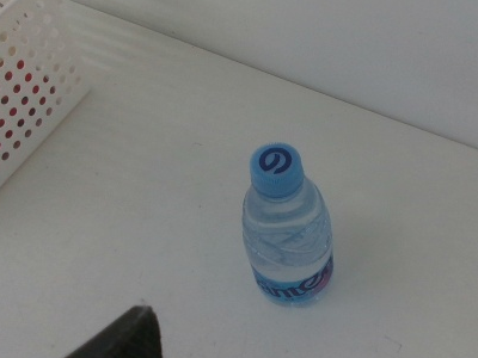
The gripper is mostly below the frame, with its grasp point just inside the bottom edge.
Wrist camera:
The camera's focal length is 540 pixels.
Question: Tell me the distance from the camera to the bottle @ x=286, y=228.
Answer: 34.3 centimetres

